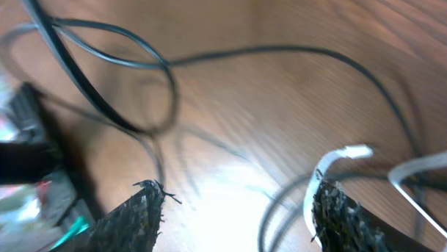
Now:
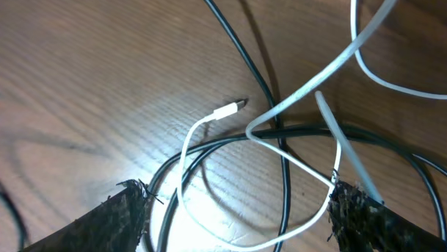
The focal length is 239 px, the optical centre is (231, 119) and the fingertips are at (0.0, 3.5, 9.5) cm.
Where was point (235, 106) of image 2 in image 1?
[365, 147]
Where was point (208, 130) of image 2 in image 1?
[340, 164]
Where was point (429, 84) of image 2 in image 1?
out of view
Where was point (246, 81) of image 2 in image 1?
[383, 132]
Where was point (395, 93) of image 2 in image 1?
out of view
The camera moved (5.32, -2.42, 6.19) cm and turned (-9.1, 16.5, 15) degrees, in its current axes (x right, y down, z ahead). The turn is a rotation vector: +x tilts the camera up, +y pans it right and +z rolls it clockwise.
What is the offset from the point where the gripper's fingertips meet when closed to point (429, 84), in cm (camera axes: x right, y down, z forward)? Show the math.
In image 1: out of view, so can't triangulate
Estimated depth ≈ 16.4 cm
Right of the camera = (x - centre x) · depth / focal length = (429 - 231) · 16.4 / 239 = 13.6 cm
Down from the camera = (y - centre y) · depth / focal length = (84 - 119) · 16.4 / 239 = -2.4 cm
Offset = (right, down, depth) - fingertips = (13.6, -2.4, 16.4) - (0.0, 3.5, 9.5) = (13.6, -5.9, 6.9) cm
Would closing now pinch that exact spot? no
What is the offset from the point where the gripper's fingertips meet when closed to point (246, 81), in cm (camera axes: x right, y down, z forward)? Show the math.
In image 1: (383, 132)
Lens distortion: small
Without the rotation = (383, 132) rotated by (9.1, -16.5, -15) degrees = (295, 68)
Disparity in x = 295 - 246 = 49 px
Pixels from centre = 295 - 231 = 64 px
Depth = (focal length · move right - pixels from centre · move ahead) / disparity = (239 · 5.32 - 64 · 6.19) / 49 = (1271.48 - 396.16) / 49 = 875.32 / 49 = 17.9 cm
Right of the camera = (x - centre x) · depth / focal length = (246 - 231) · 17.9 / 239 = 1.1 cm
Down from the camera = (y - centre y) · depth / focal length = (81 - 119) · 17.9 / 239 = -2.8 cm
Offset = (right, down, depth) - fingertips = (1.1, -2.8, 17.9) - (0.0, 3.5, 9.5) = (1.1, -6.3, 8.4) cm
Would closing now pinch that exact spot? no
